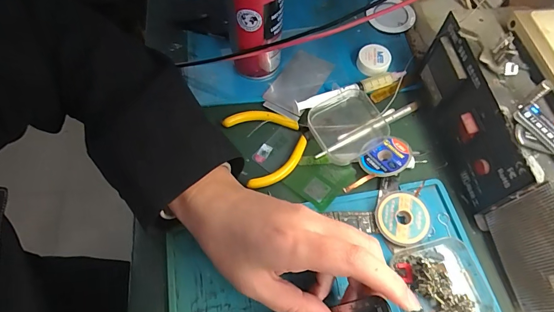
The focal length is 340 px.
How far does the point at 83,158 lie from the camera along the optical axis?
1080mm

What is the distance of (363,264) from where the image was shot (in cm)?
19.9

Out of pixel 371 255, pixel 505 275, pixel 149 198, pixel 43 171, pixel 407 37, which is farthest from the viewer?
pixel 43 171

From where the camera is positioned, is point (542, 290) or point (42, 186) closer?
point (542, 290)

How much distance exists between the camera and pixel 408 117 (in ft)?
1.15

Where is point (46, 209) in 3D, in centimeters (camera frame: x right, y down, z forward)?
(-74.1, 17.3, 110.4)

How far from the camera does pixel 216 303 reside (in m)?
0.26

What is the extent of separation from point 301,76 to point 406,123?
118mm

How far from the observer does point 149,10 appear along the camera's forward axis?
0.39 m

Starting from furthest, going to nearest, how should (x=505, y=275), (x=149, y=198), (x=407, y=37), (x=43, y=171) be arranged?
1. (x=43, y=171)
2. (x=407, y=37)
3. (x=505, y=275)
4. (x=149, y=198)

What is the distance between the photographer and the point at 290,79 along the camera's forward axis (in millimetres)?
362

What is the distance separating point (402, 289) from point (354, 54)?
10.46 inches

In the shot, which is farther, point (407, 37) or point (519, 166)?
point (407, 37)

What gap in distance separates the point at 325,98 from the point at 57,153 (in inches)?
39.97

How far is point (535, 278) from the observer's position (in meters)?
0.25

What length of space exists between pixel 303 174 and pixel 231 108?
3.96 inches

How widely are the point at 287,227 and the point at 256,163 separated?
115mm

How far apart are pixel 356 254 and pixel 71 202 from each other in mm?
1168

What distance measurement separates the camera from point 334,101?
1.108 feet

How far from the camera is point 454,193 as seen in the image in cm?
31.3

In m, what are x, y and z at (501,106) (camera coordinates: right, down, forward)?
(0.165, -0.036, 0.252)

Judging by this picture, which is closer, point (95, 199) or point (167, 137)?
point (167, 137)

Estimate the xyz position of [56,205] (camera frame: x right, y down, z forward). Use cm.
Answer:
(-71.3, 16.0, 111.2)
